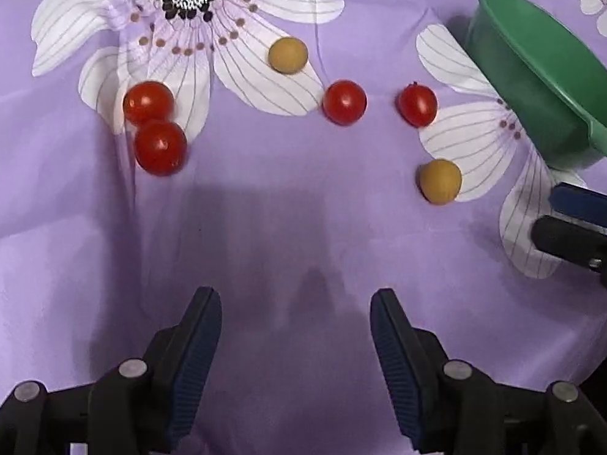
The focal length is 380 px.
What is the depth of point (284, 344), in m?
0.153
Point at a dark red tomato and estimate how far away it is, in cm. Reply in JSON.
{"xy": [147, 99], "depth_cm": 17.5}
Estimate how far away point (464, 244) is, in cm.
20.9
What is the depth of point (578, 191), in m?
0.175
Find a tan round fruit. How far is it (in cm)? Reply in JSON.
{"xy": [440, 180], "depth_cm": 20.8}
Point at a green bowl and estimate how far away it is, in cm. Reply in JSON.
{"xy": [573, 110], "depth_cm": 21.2}
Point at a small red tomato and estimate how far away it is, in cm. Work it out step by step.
Location: (345, 99)
Edges: (329, 87), (359, 118)
Apparent span = √((359 - 329)² + (118 - 87)²) = 43 px
True span ≈ 2.6 cm
Depth = focal length × true span / apparent span = 380 × 2.6 / 43 = 23.0 cm
